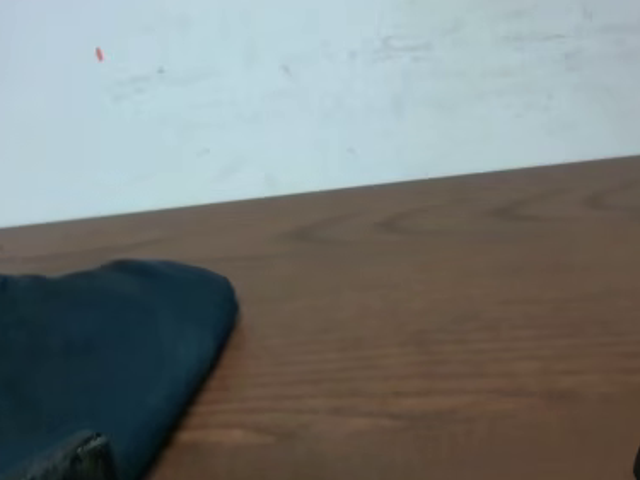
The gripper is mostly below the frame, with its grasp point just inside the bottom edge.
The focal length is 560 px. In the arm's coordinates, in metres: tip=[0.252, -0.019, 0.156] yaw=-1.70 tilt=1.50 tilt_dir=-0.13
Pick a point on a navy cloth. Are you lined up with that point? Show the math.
Navy cloth: at (34, 357)
Spot straight below the gripper: below the image
Offset right in the image ≈ -0.223 m
Offset up in the image ≈ 0.200 m
Image right, in the arm's axes = (cos(yaw), sin(yaw)) = (cos(-1.70), sin(-1.70)) = (-0.129, -0.992)
Image up, in the arm's axes = (-sin(yaw), cos(yaw)) = (0.992, -0.129)
Move = offset right · image right + offset up · image up = -0.223 · (-0.129, -0.992) + 0.200 · (0.992, -0.129) = (0.227, 0.195) m
Goal = tip + move = (0.252, -0.019) + (0.227, 0.195) = (0.479, 0.176) m
Length of the move = √(0.227² + 0.195²) = 0.299 m
Lined up (within 0.02 m)? 0.299 ≥ 0.02, so no
